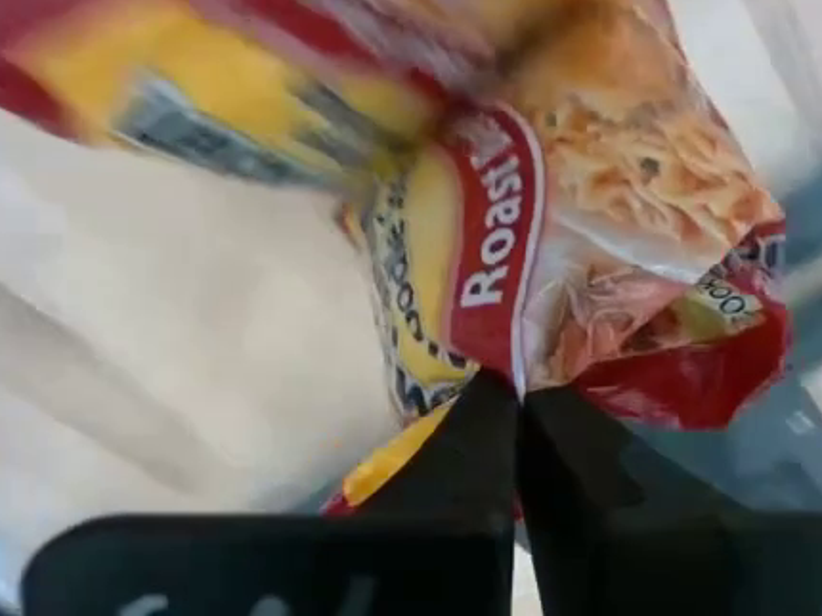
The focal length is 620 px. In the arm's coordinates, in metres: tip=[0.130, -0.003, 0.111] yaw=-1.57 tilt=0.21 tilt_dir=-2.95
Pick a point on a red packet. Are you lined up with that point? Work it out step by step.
Red packet: pixel (589, 215)
Going straight down, the gripper lands at: (476, 133)
Gap right in the picture ≈ 0.014 m
Gap up in the picture ≈ 0.022 m (as if seen from straight overhead; perspective puts the point's pixel below the landing spot)
Picture right, in the arm's axes = (cos(yaw), sin(yaw)) = (cos(-1.57), sin(-1.57)) = (0.001, -1.000)
Picture up, in the arm's axes = (-sin(yaw), cos(yaw)) = (1.000, 0.001)
Move = gap right × picture right + gap up × picture up = 0.014 × (0.001, -1.000) + 0.022 × (1.000, 0.001) = (0.022, -0.014) m
Goal = tip + move = (0.130, -0.003) + (0.022, -0.014) = (0.152, -0.017) m
Distance to move = √(0.022² + (-0.014)²) = 0.026 m
Lined up (within 0.02 m)? 0.026 ≥ 0.02, so no
